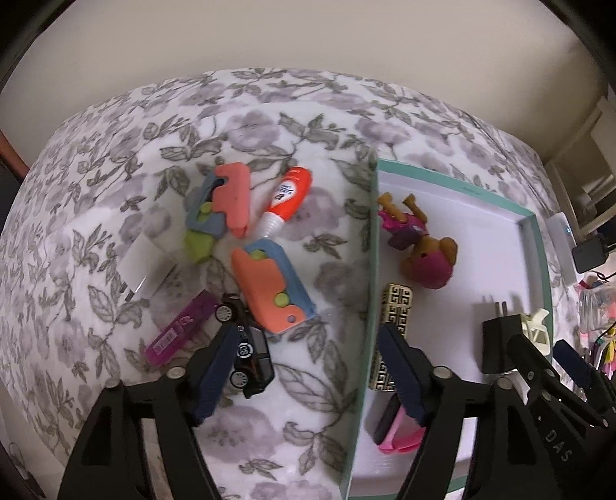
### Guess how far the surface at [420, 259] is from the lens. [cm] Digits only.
15.9

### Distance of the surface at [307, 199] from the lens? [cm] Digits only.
21.0

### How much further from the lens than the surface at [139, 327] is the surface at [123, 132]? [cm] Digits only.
8.2

